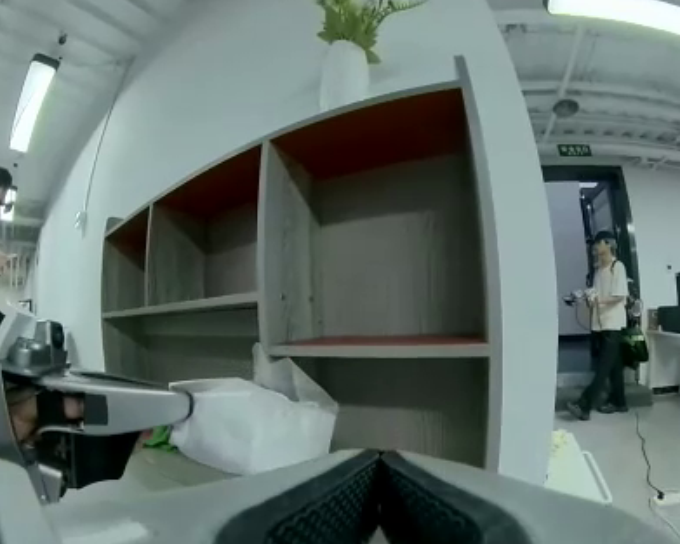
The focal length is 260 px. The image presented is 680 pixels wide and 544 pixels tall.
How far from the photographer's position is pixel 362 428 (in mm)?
360

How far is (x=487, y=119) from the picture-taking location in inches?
13.46

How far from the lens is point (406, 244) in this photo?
1.217ft

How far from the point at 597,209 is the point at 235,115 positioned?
4040mm

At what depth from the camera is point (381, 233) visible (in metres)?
0.390

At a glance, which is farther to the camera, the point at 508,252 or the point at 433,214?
the point at 433,214

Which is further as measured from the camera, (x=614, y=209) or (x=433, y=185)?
(x=614, y=209)

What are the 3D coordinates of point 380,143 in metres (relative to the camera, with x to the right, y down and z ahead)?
(0.049, -0.176, 0.348)

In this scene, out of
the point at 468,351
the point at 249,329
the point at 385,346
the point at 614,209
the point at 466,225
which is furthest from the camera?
the point at 614,209

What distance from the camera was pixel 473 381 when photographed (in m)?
0.296

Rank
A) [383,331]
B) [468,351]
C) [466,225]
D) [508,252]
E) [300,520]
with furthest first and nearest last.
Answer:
[383,331] > [466,225] > [508,252] > [468,351] > [300,520]

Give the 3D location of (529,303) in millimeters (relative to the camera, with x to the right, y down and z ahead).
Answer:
(241, 32, 281)

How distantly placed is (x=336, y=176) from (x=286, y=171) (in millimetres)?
96

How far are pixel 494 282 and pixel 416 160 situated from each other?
25.3 cm

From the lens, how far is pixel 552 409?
243 millimetres

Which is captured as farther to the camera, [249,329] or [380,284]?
[249,329]

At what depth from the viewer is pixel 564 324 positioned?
265.4 centimetres

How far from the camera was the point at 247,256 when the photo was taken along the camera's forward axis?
1.685 feet

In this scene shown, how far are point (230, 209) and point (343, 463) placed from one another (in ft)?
1.820

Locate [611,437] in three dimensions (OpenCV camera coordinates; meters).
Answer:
(2.088, 1.202, 1.109)

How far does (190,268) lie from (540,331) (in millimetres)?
637

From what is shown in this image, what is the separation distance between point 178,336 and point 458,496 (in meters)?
0.693

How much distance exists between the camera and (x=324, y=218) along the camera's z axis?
17.30 inches
